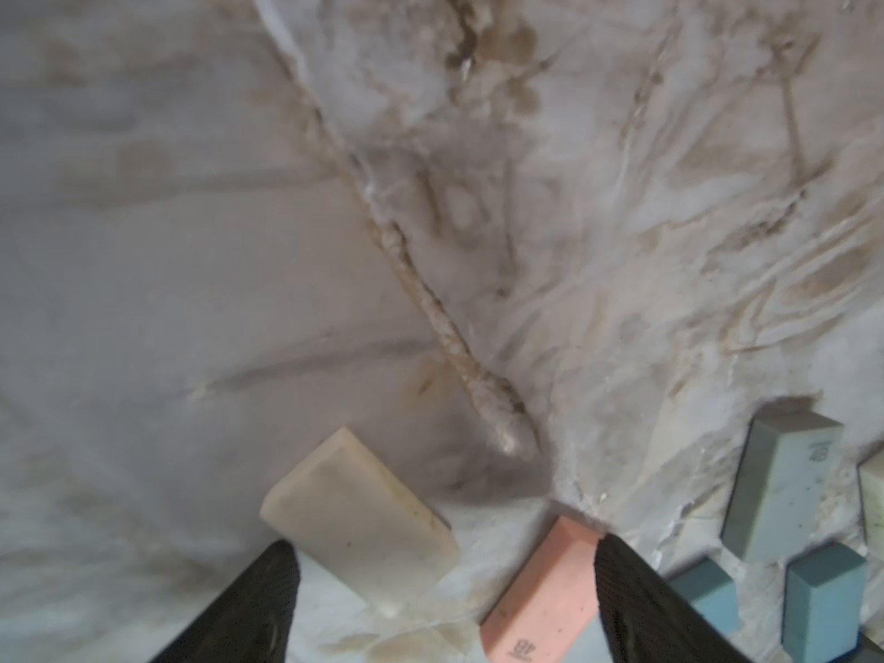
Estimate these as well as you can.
Report the distance the blue eraser at pixel (830,574) lies ahead of the fingertips along the gripper's heading.
22 mm
Could you work out how far sideways the hand has to go to line up with the cream-white eraser at pixel (340,507)?
25 mm left
Exercise: find the lateral displacement from the fingertips to the blue eraser at pixel (830,574).
137 mm right
